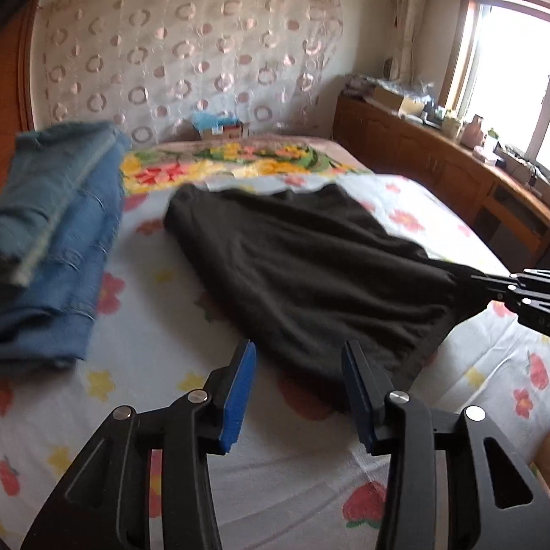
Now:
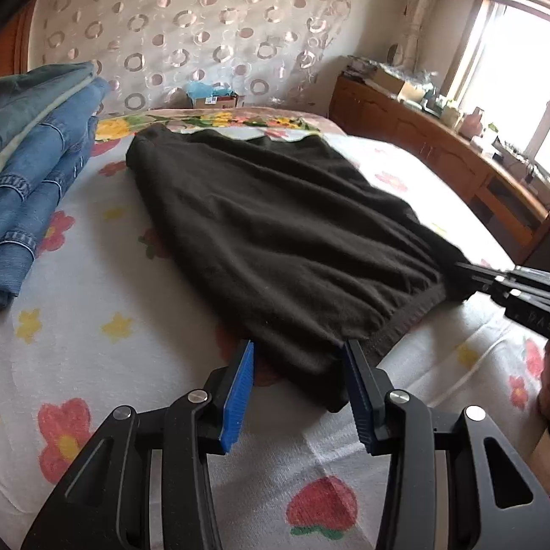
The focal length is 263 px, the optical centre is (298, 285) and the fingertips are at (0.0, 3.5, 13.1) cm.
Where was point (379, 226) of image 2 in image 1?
[397, 268]
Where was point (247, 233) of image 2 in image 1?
[291, 297]
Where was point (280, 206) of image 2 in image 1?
[311, 261]
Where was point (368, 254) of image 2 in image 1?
[392, 296]
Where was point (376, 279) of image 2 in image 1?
[401, 319]
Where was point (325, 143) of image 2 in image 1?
[342, 190]
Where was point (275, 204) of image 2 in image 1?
[307, 259]
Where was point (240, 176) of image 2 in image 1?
[272, 234]
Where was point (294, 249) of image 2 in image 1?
[331, 309]
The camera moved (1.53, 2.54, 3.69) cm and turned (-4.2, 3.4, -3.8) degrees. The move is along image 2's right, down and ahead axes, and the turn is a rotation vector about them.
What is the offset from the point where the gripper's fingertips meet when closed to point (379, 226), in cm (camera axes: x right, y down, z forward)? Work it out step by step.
Same point in image 1: (397, 268)
Lens distortion: too large to triangulate
Depth ≈ 19.2 cm
Right of the camera ≈ 6.2 cm
Down from the camera ≈ -4.6 cm
Offset = (right, down, depth) − fingertips = (6.2, -4.6, 19.2) − (0.0, 3.5, 13.1) = (6.2, -8.1, 6.1) cm
If I closed now, would that point be between the fingertips? no
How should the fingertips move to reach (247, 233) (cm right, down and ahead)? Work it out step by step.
Same point in image 1: (291, 297)
Lens distortion: small
Without the rotation = (291, 297) rotated by (4.2, -3.4, 3.8) degrees = (275, 277)
Parallax in y = 277 − 233 = 44 px
Pixels from centre = 277 − 285 = -8 px
Depth = (focal length × move down − pixels from centre × move ahead) / parallax = (263 × 2.54 − (-8) × 3.69) / 44 = (668.02 − (-29.52)) / 44 = 697.54 / 44 = 15.9 cm
Right of the camera = (x − centre x) × depth / focal length = (247 − 298) × 15.9 / 263 = -3.1 cm
Down from the camera = (y − centre y) × depth / focal length = (233 − 285) × 15.9 / 263 = -3.1 cm
Offset = (right, down, depth) − fingertips = (-3.1, -3.1, 15.9) − (0.0, 3.5, 13.1) = (-3.1, -6.6, 2.8) cm
If I closed now, would that point be between the fingertips? no
